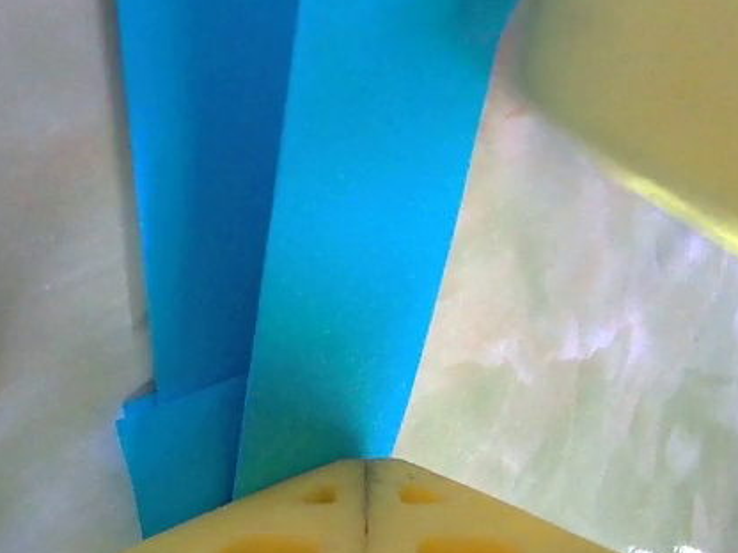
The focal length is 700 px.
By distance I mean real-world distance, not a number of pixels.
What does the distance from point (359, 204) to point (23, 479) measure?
4.6 centimetres

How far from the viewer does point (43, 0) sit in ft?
0.201

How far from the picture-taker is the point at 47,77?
63 millimetres

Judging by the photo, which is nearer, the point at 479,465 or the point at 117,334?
the point at 117,334

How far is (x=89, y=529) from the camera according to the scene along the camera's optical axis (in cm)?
7.2

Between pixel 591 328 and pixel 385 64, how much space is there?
8.5 centimetres

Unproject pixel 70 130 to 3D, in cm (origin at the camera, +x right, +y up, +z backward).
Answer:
(-2.8, 1.4, -6.5)

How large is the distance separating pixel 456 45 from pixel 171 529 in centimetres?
6.7

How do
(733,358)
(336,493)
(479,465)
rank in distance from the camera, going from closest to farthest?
(336,493), (479,465), (733,358)

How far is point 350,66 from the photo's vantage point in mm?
79

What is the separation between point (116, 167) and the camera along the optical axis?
0.069m

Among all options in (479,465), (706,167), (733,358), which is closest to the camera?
(706,167)

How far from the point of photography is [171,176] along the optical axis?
0.070 m

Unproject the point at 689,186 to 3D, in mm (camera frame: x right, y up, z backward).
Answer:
(29, 8, -63)

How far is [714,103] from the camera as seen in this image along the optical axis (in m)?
0.060

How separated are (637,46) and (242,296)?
0.156ft

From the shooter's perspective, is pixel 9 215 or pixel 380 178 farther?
pixel 380 178

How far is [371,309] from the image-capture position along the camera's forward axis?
89mm

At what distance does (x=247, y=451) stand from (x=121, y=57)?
0.045m

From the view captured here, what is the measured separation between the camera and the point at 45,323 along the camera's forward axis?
0.066 m

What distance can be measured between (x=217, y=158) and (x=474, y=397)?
0.065 metres

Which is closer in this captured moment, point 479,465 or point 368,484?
point 368,484

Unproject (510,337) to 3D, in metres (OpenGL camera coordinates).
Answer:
(0.025, -0.011, -0.123)
